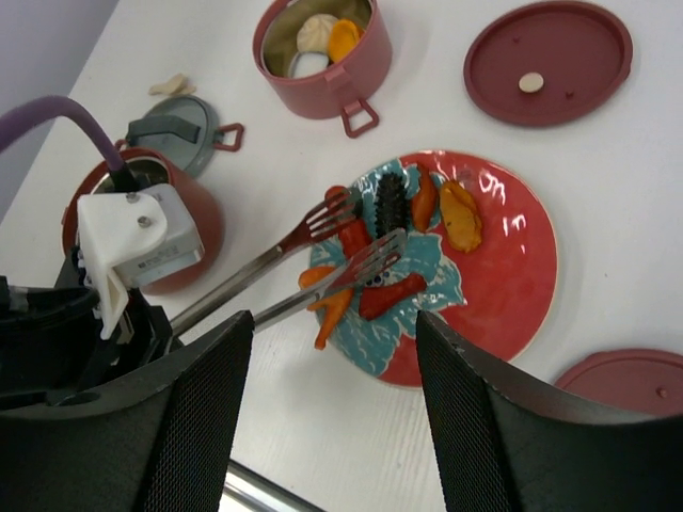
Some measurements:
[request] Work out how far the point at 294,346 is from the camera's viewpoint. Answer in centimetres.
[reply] 40.6 centimetres.
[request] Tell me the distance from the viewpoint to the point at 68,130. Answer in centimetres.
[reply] 65.9 centimetres.
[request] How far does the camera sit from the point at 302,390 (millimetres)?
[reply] 389 millimetres.
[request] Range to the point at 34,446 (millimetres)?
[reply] 46 millimetres.
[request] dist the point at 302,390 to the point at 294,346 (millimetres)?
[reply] 43 millimetres.
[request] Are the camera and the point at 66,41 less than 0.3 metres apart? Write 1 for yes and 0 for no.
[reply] 0
